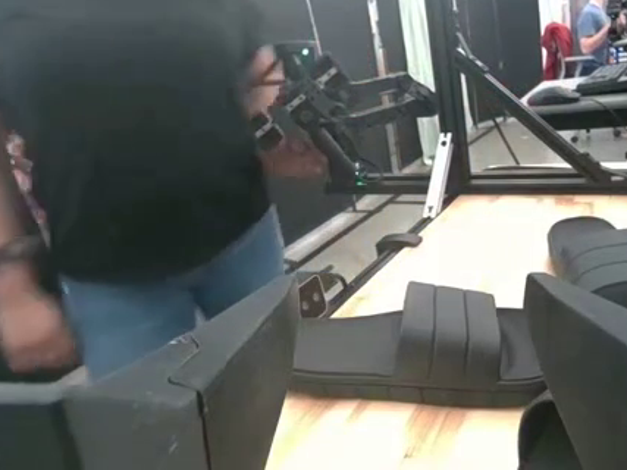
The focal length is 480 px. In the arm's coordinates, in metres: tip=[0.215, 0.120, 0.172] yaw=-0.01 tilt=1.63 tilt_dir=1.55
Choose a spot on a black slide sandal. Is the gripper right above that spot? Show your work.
Black slide sandal: at (441, 353)
Spot straight below the gripper: below the picture
Error right in the picture ~ 0.024 m
Error up in the picture ~ 0.210 m
Picture right, in the arm's axes = (cos(yaw), sin(yaw)) = (cos(-0.01), sin(-0.01)) = (1.000, -0.010)
Picture up, in the arm's axes = (-sin(yaw), cos(yaw)) = (0.010, 1.000)
Move = error right * picture right + error up * picture up = 0.024 * (1.000, -0.010) + 0.210 * (0.010, 1.000) = (0.026, 0.210) m
New position = tip + move = (0.215, 0.120) + (0.026, 0.210) = (0.241, 0.330) m
Distance to move = sqrt(0.026**2 + 0.210**2) = 0.212 m
Lined up (within 0.02 m)? 0.212 >= 0.02, so no
